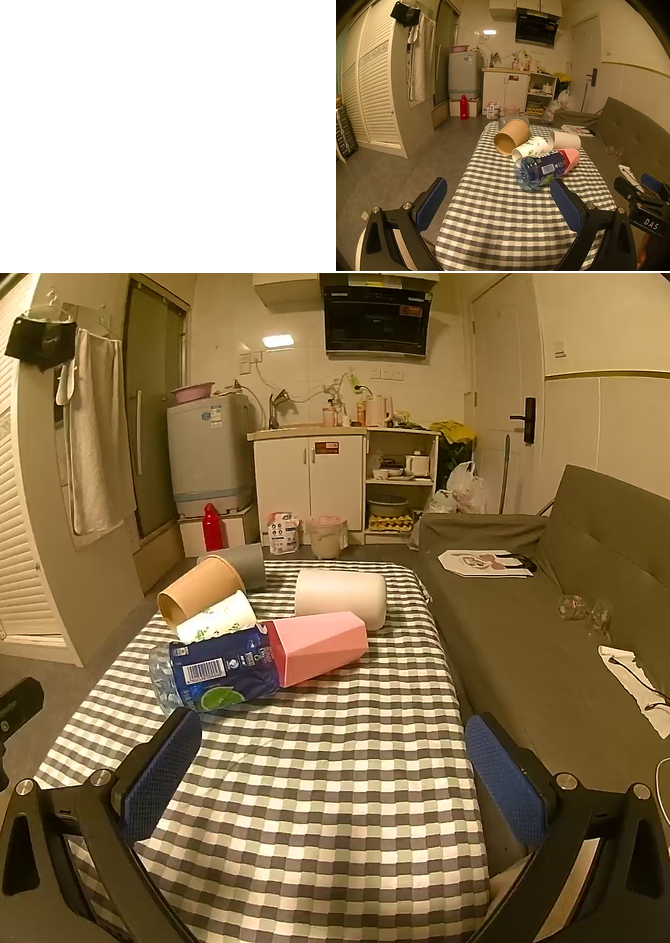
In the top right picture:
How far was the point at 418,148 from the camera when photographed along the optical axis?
118.4 centimetres

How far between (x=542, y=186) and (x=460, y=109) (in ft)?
6.063

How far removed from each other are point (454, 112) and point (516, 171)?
1.951 metres

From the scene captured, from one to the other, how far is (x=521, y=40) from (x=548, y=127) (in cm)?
204.7

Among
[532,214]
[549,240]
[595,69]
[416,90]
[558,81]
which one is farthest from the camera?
[558,81]

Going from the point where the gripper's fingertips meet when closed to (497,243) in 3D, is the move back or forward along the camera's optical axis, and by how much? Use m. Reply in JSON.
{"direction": "forward", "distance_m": 0.024}

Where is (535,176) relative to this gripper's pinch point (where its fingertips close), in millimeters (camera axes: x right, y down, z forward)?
(70, 29, 100)

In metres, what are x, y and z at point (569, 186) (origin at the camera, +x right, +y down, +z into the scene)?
(0.173, 0.107, 0.265)

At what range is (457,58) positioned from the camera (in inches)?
60.21

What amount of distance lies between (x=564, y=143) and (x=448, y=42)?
2163 millimetres

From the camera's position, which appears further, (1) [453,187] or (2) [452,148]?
(2) [452,148]

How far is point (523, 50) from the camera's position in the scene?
6.013ft

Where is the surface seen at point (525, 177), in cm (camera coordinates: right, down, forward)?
(5.3, 6.8, 24.2)

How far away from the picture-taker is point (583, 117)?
110.6 centimetres

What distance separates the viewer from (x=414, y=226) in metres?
0.048

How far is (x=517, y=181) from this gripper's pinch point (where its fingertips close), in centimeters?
15.4

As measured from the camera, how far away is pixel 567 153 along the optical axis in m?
0.276

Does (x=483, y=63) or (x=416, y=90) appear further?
(x=483, y=63)

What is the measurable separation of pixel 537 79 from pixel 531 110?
580 mm

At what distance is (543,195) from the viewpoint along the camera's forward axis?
0.247 meters

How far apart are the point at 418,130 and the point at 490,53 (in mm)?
1802

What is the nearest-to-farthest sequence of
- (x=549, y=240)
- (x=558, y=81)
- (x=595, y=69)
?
(x=549, y=240) < (x=595, y=69) < (x=558, y=81)

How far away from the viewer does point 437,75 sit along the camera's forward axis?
4.671 ft

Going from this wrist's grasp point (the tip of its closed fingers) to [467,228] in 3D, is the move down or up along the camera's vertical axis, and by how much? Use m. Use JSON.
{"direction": "down", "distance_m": 0.107}

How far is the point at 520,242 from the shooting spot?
0.510 ft

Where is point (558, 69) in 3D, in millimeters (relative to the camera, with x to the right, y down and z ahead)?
(1135, -1385, 1940)

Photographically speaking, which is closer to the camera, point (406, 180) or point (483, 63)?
point (406, 180)
